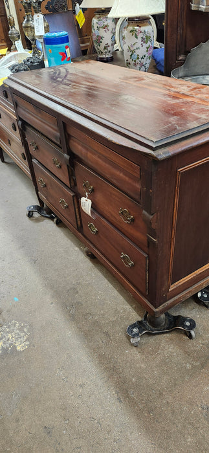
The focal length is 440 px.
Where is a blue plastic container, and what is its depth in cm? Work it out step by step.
Position in the image: (57, 48)
Edges: (54, 32), (59, 64)
Span in the image = sqrt((59 - 54)**2 + (64 - 32)**2) = 32 px
Physical span ~ 18.2 cm
Distance from the camera = focal length * physical span / span in the image = 440 * 18.2 / 32 = 250.2 cm
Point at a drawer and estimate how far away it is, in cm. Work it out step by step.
Position in the image: (112, 204)
Edges: (74, 162), (147, 247)
Span in the image = sqrt((147 - 74)**2 + (247 - 162)**2) = 112 px
Physical span ~ 47.5 cm
Distance from the camera = focal length * physical span / span in the image = 440 * 47.5 / 112 = 186.6 cm
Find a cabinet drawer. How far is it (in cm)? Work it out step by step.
Position in the image: (118, 250)
Edges: (81, 210), (147, 284)
Span in the image = sqrt((147 - 81)**2 + (284 - 210)**2) = 99 px
Physical span ~ 44.5 cm
Distance from the camera = focal length * physical span / span in the image = 440 * 44.5 / 99 = 197.8 cm
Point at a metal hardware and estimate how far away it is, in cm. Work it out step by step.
Position in the image: (160, 326)
Edges: (127, 330), (195, 322)
Span in the image = sqrt((195 - 127)**2 + (330 - 322)**2) = 68 px
Physical span ~ 30.9 cm
Distance from the camera = focal length * physical span / span in the image = 440 * 30.9 / 68 = 199.9 cm
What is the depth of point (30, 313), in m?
2.202
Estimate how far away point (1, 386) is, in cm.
189.3
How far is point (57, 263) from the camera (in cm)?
249.2
